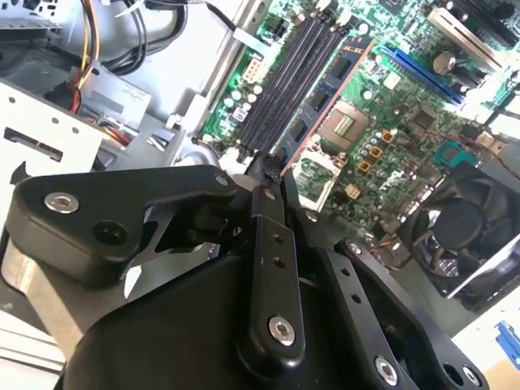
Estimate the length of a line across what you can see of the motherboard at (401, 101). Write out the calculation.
Actual span ≈ 24.4 cm
Edges: (262, 24), (489, 150)
Span in the image = √((489 − 262)² + (150 − 24)²) = 260 px
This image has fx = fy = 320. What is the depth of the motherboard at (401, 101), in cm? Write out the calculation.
Depth = focal length × actual span ÷ span in the image = 320 × 24.4 ÷ 260 = 30.0 cm
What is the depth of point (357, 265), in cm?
10.7
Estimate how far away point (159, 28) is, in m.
0.284
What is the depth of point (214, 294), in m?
0.073
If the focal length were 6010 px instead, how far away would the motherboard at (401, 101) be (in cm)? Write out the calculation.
Depth = focal length × actual span ÷ span in the image = 6010 × 24.4 ÷ 260 = 564.0 cm
